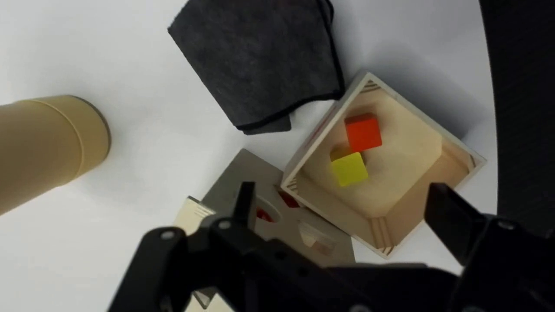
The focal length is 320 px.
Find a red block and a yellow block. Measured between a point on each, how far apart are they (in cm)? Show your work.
Red block: pixel (361, 125), depth ≈ 30.2 cm
Yellow block: pixel (347, 166), depth ≈ 32.6 cm
Gap across the image ≈ 4.1 cm
Depth gap = 32.6 - 30.2 = 2.4 cm
Distance = √(gap across the image² + depth gap²) = √(4.1² + 2.4²) = 4.8 cm
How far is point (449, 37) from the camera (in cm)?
29.9
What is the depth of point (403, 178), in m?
0.346
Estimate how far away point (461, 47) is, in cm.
30.0
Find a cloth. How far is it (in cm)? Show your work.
Pixel: (255, 43)
Edges: (192, 67), (340, 67)
Size in the image = 340 - 192 = 148 px
Actual size ≈ 14.1 cm
Depth = focal length × actual size / size in the image = 320 × 14.1 / 148 = 30.5 cm
